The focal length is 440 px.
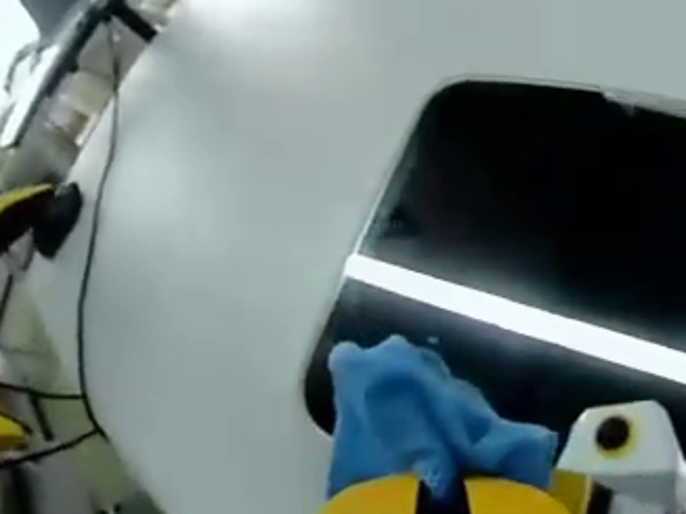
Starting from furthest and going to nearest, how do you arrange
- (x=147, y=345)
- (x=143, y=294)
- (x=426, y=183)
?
(x=143, y=294), (x=147, y=345), (x=426, y=183)

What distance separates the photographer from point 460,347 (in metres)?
0.140

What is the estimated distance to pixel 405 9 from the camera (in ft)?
0.795

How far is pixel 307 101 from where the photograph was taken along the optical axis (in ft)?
0.828

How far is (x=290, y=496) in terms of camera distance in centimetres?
15.9

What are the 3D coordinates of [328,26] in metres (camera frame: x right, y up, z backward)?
(-0.016, 0.161, -0.281)

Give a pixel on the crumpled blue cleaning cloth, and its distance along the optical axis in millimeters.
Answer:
(410, 424), 109 millimeters

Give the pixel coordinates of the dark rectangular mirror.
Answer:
[672,257]

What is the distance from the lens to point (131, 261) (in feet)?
0.997

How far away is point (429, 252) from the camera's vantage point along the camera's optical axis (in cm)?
16.1

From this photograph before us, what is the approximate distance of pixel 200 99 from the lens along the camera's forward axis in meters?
0.344

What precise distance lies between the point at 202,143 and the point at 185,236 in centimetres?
7.8

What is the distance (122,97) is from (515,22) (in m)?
0.505

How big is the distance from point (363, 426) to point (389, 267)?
0.223 ft

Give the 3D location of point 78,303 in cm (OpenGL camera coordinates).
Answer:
(-23.2, -3.6, -33.4)

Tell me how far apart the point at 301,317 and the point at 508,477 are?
0.371ft

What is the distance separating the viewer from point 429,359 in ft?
0.391

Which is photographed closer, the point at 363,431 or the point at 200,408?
the point at 363,431

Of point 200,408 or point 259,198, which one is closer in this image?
point 200,408
